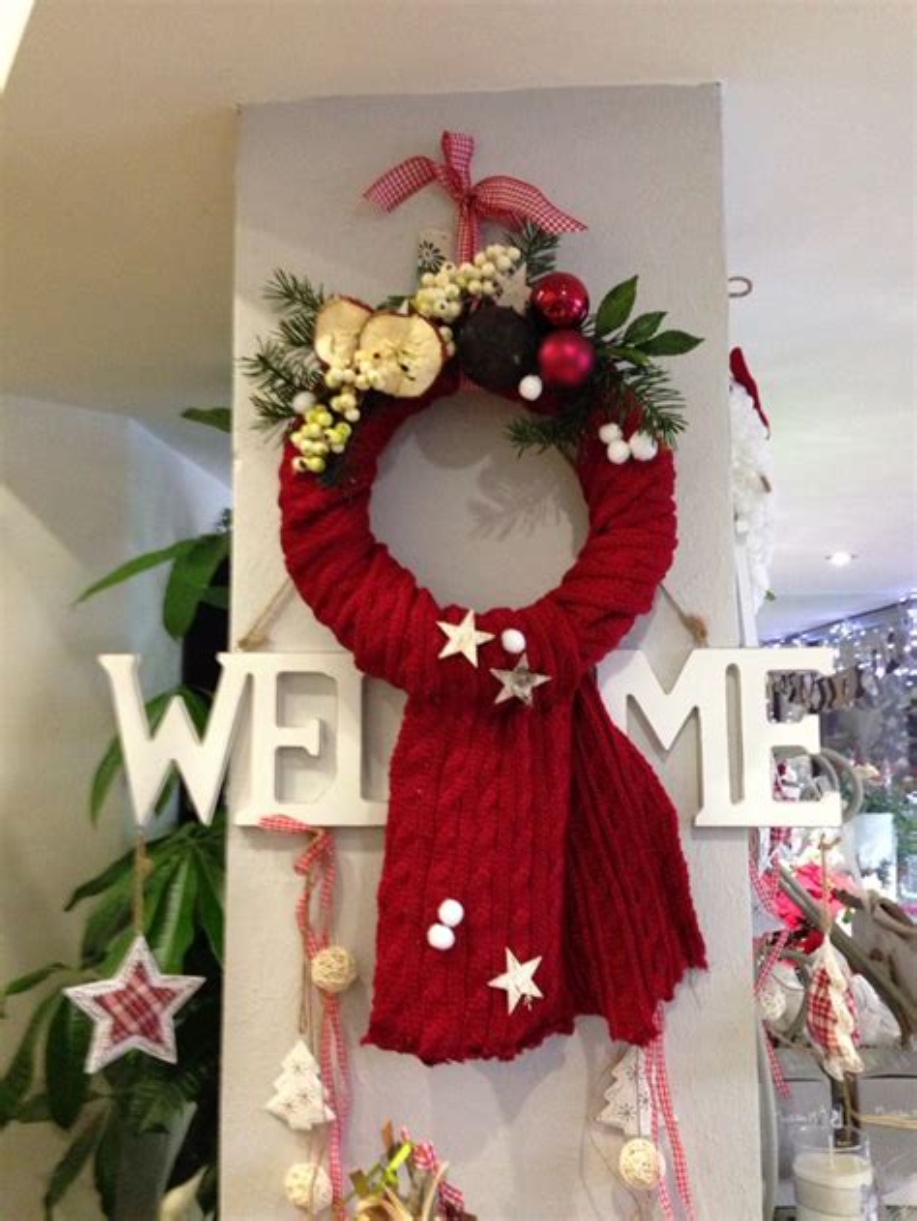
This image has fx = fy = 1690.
For the star ornament @ x=134, y=1009, the width is 0.09 metres.
Measured end to end, the checkered ribbon @ x=329, y=1005 is approximately 0.29 metres.
The dried apple slice @ x=403, y=353 has a width of 0.07 metres.
For the dark brown ornament ball @ x=498, y=347, the width is 0.06 metres.
From the viewpoint of this photo, the star ornament @ x=134, y=1009 is 1.28 metres away.
